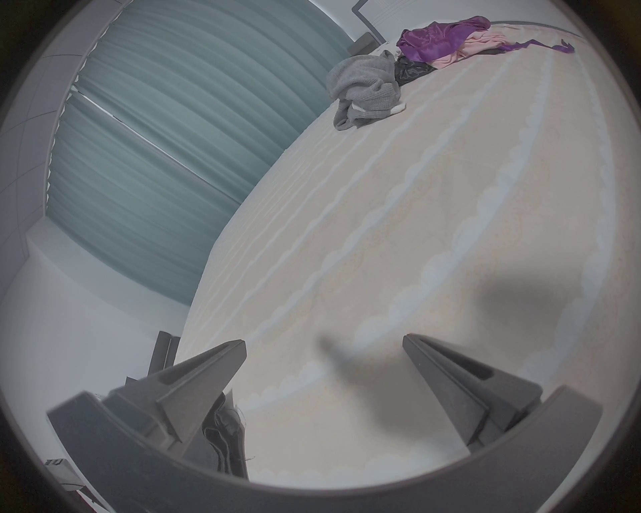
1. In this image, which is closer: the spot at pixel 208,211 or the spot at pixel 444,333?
spot at pixel 444,333
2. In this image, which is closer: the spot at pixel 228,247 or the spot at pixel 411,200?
spot at pixel 411,200
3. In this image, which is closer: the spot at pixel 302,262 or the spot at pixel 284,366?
spot at pixel 284,366
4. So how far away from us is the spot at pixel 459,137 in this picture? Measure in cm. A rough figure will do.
11
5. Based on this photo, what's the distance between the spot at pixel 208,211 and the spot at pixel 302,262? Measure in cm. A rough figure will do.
160
